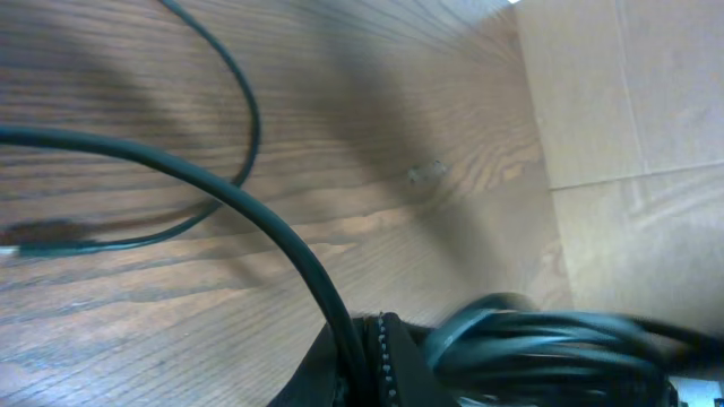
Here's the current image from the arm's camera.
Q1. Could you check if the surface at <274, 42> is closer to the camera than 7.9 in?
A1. No

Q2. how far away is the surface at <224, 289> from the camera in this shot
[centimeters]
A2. 21.4

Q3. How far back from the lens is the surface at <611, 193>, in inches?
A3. 28.8

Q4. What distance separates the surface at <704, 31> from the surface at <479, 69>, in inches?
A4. 15.3

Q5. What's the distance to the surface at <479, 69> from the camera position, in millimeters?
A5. 577

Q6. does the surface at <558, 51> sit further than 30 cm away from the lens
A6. Yes

